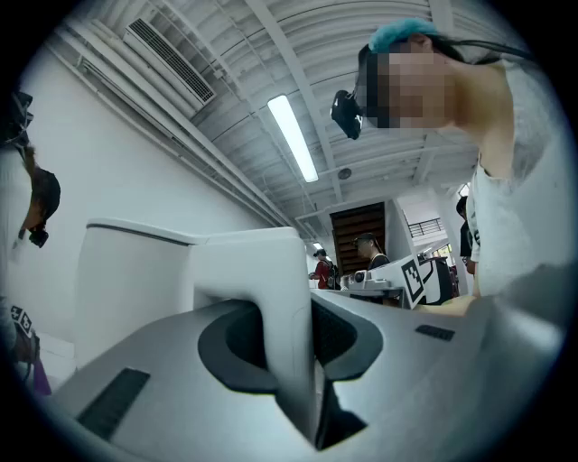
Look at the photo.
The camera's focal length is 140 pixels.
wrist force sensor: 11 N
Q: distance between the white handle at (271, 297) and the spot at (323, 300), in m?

0.04 meters.

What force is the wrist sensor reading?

The wrist force sensor reads 11 N.

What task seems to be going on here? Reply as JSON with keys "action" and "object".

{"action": "gripping", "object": "white curved bar"}

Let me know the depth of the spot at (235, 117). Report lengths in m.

1.25 meters.

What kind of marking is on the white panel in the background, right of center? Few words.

black and white square fiducial-style marker

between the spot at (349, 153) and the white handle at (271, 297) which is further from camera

The spot at (349, 153).

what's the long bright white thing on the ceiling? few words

a fluorescent-style light fixture

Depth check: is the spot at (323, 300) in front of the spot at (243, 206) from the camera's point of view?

Yes.

